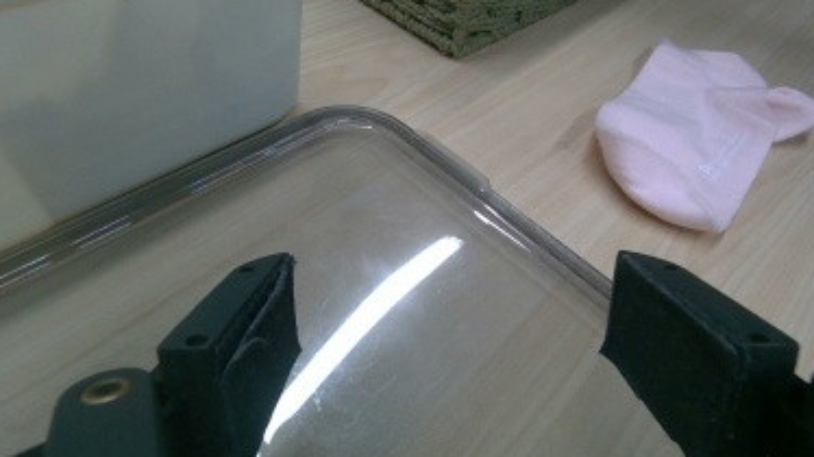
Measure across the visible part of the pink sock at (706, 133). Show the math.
Actual span ~ 8.5 cm
Opposite edges: (638, 75), (755, 176)
Apparent span = sqrt((755 - 638)**2 + (176 - 75)**2) = 155 px
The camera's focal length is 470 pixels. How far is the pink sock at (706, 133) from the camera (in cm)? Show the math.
Distance = focal length * actual span / apparent span = 470 * 8.5 / 155 = 25.8 cm
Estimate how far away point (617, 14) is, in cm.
32.5
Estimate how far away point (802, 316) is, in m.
0.189
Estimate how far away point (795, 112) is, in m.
0.253
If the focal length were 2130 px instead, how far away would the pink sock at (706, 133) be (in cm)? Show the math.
Distance = focal length * actual span / apparent span = 2130 * 8.5 / 155 = 116.8 cm
